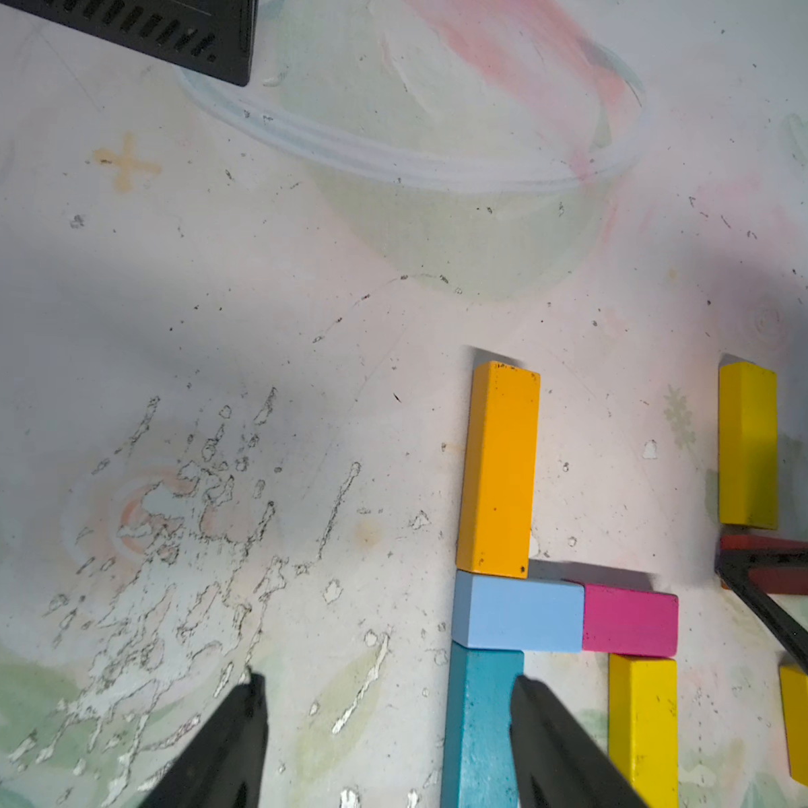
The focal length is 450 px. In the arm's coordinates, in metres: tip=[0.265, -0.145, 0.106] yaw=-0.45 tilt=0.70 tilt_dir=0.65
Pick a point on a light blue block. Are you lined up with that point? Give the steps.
Light blue block: pixel (507, 613)
Spot straight below the gripper: (307, 587)
Gap right in the picture ≈ 0.084 m
Gap up in the picture ≈ -0.013 m
Picture right, in the arm's axes = (cos(yaw), sin(yaw)) = (cos(-0.45), sin(-0.45)) = (0.900, -0.435)
Picture up, in the arm's axes = (-sin(yaw), cos(yaw)) = (0.435, 0.900)
Move = gap right · picture right + gap up · picture up = 0.084 · (0.900, -0.435) + (-0.013) · (0.435, 0.900) = (0.070, -0.048) m
New position = tip + move = (0.265, -0.145) + (0.070, -0.048) = (0.335, -0.193) m
Length of the move = √(0.070² + (-0.048)²) = 0.085 m
Lined up (within 0.02 m)? 0.085 ≥ 0.02, so no
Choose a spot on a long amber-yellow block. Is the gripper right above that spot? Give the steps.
Long amber-yellow block: pixel (498, 447)
Spot straight below the gripper: (307, 587)
Gap right in the picture ≈ 0.080 m
Gap up in the picture ≈ 0.054 m
Picture right, in the arm's axes = (cos(yaw), sin(yaw)) = (cos(-0.45), sin(-0.45)) = (0.900, -0.435)
Picture up, in the arm's axes = (-sin(yaw), cos(yaw)) = (0.435, 0.900)
Move = gap right · picture right + gap up · picture up = 0.080 · (0.900, -0.435) + 0.054 · (0.435, 0.900) = (0.095, 0.014) m
New position = tip + move = (0.265, -0.145) + (0.095, 0.014) = (0.360, -0.131) m
Length of the move = √(0.095² + 0.014²) = 0.096 m
Lined up (within 0.02 m)? 0.096 ≥ 0.02, so no
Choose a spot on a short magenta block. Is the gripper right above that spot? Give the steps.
Short magenta block: pixel (633, 621)
Spot straight below the gripper: (307, 587)
Gap right in the picture ≈ 0.154 m
Gap up in the picture ≈ -0.022 m
Picture right, in the arm's axes = (cos(yaw), sin(yaw)) = (cos(-0.45), sin(-0.45)) = (0.900, -0.435)
Picture up, in the arm's axes = (-sin(yaw), cos(yaw)) = (0.435, 0.900)
Move = gap right · picture right + gap up · picture up = 0.154 · (0.900, -0.435) + (-0.022) · (0.435, 0.900) = (0.129, -0.087) m
New position = tip + move = (0.265, -0.145) + (0.129, -0.087) = (0.394, -0.232) m
Length of the move = √(0.129² + (-0.087)²) = 0.156 m
Lined up (within 0.02 m)? 0.156 ≥ 0.02, so no
